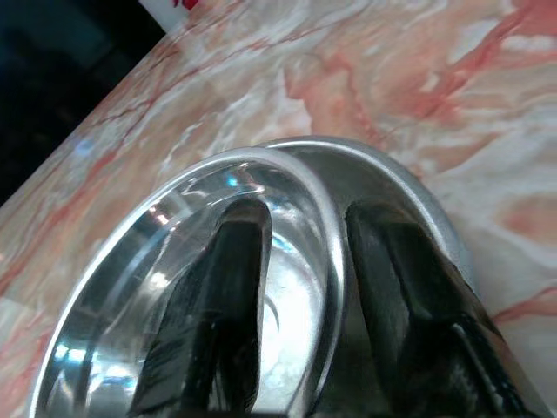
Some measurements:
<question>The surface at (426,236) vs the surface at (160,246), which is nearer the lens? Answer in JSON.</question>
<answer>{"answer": "surface at (426,236)"}</answer>
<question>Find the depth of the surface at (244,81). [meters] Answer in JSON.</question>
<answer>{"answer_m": 0.354}</answer>
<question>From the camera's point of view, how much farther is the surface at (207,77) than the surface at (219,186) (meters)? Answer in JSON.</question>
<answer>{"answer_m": 0.268}</answer>
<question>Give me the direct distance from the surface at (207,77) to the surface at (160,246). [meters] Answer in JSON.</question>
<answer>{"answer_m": 0.310}</answer>
